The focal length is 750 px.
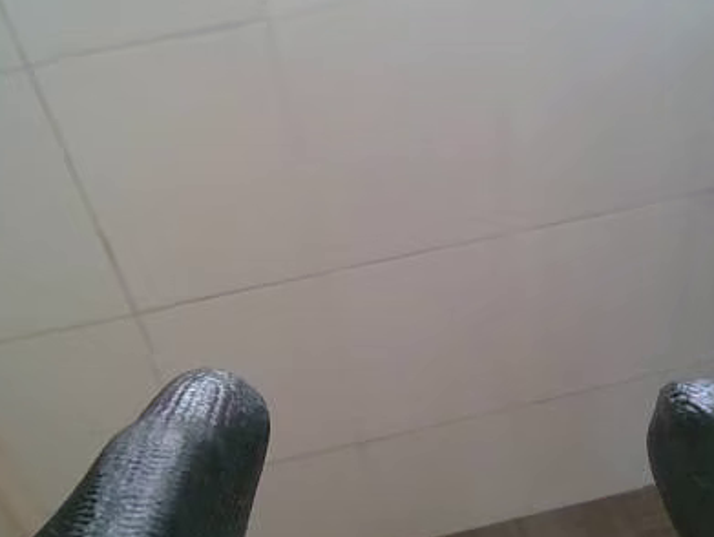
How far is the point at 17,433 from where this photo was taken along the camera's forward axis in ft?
2.64

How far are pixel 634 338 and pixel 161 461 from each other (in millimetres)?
834

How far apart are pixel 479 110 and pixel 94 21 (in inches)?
12.52

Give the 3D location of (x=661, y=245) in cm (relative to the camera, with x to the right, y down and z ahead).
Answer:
(32.5, -2.4, 77.6)

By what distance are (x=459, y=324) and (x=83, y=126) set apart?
40.4 cm

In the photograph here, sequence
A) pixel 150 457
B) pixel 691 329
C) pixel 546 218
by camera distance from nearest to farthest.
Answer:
pixel 150 457 → pixel 546 218 → pixel 691 329

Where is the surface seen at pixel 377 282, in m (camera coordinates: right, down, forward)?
(0.021, 0.015, 0.748)

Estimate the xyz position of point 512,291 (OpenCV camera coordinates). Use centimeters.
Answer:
(16.4, 2.4, 77.7)

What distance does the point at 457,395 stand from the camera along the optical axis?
2.761ft

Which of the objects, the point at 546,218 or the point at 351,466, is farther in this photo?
the point at 351,466

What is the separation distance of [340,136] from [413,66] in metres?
0.09

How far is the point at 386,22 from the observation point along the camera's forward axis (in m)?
0.62

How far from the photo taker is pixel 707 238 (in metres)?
0.78

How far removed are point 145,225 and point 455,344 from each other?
339 millimetres

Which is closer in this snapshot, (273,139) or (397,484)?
(273,139)

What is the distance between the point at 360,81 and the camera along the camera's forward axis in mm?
640

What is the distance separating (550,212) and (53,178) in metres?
0.45

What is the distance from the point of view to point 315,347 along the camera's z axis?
0.78m

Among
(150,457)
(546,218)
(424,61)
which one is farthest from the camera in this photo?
(546,218)

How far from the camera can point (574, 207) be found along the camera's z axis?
73.5cm

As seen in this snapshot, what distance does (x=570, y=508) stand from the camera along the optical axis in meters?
0.96

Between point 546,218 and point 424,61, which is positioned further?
point 546,218

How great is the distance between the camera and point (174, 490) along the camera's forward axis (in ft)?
0.23
